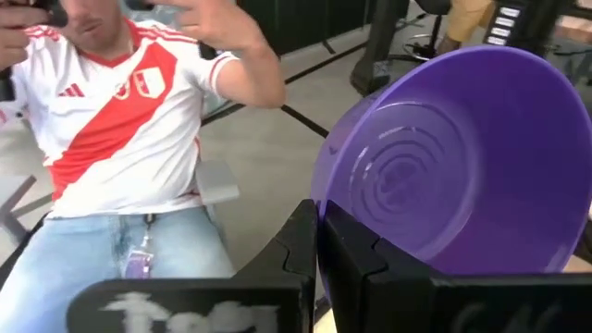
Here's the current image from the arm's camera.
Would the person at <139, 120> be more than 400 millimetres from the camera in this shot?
Yes
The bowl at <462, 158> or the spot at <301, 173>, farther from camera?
The spot at <301, 173>
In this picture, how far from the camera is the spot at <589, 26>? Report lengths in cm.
111 centimetres
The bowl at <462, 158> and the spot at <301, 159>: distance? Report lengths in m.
1.77 metres
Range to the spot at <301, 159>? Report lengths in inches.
75 inches
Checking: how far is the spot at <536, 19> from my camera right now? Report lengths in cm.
38 centimetres
